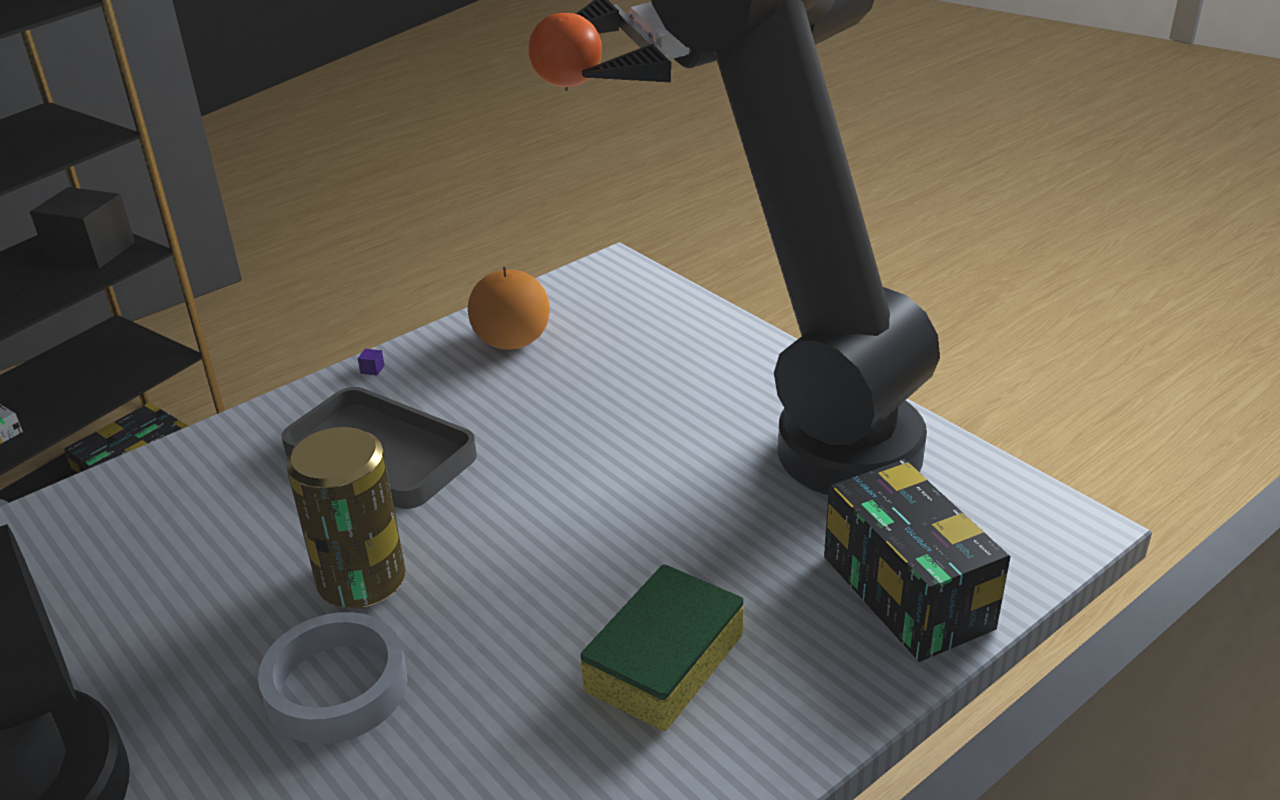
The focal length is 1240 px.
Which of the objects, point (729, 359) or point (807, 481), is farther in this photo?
point (729, 359)

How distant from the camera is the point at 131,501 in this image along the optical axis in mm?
1015

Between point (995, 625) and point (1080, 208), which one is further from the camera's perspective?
point (1080, 208)

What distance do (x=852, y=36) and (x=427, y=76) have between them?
1.339 m

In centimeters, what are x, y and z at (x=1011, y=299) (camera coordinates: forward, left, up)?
(260.5, -78.0, 21.1)

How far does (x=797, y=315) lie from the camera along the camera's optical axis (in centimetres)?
95.8

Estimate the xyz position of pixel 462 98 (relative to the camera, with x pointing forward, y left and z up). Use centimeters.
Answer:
(361.1, 51.6, 87.7)

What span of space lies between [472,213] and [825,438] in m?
2.164

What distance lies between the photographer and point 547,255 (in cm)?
282.4

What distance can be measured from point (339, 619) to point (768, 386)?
44.5cm

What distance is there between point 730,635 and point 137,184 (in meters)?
2.078

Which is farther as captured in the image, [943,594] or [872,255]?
[872,255]

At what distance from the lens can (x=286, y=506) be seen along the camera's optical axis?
1.003m

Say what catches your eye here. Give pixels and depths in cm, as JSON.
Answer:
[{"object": "sponge", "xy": [662, 646], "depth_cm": 81.7}, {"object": "box", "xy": [915, 559], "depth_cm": 82.8}]

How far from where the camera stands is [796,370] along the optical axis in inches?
37.72

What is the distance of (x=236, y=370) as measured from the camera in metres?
2.478

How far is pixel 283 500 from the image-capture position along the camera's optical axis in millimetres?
1010

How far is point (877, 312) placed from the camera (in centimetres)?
94.1
